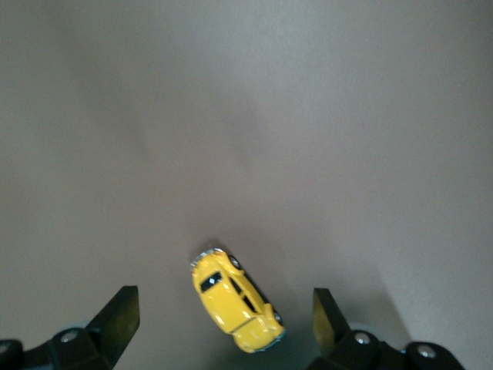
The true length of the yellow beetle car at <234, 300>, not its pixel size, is 10.7 cm.
